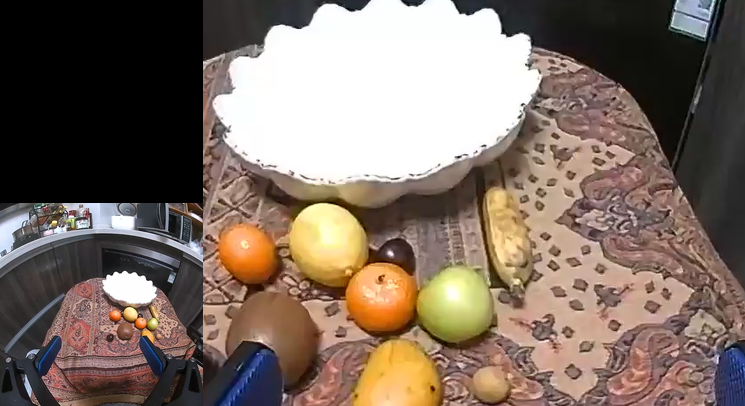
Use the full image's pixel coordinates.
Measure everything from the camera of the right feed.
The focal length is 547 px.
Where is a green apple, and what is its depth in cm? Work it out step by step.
Position in the image: (457, 304)
Edge pixels: (446, 267), (462, 346)
Span in the image = sqrt((462 - 446)^2 + (346 - 267)^2) = 81 px
True span: about 5.1 cm
Distance = focal length * true span / span in the image = 547 * 5.1 / 81 = 34.4 cm
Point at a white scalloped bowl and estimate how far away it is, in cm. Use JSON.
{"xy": [376, 102], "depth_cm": 52.4}
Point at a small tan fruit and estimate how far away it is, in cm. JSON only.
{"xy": [491, 384], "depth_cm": 30.9}
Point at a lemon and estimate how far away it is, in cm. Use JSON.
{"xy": [329, 245], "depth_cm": 34.9}
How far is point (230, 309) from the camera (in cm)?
35.6
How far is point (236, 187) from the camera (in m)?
0.446
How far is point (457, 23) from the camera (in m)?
0.546
